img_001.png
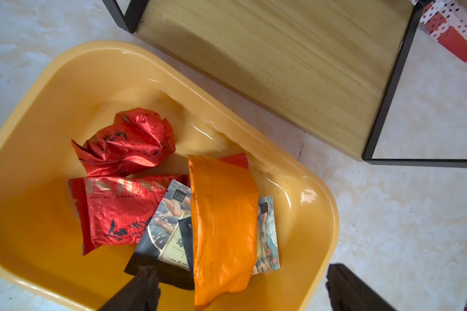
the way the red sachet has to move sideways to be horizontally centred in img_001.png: right.
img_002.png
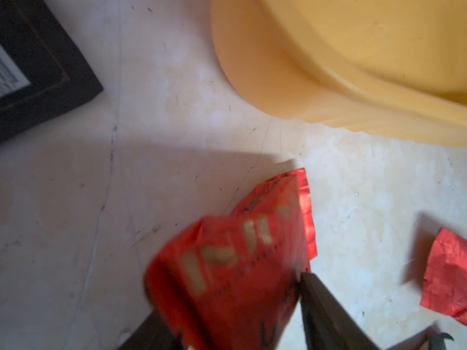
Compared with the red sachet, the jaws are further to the left in the image.
